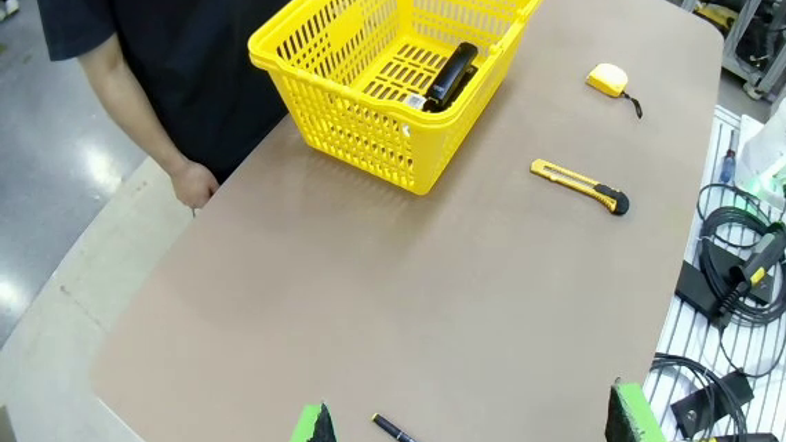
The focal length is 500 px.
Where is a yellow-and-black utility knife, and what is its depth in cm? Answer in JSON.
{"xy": [611, 198], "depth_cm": 64.6}
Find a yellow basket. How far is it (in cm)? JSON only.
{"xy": [363, 40], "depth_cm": 68.4}
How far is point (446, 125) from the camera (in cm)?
46.4
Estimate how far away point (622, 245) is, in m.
0.63
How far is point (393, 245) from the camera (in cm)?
60.6
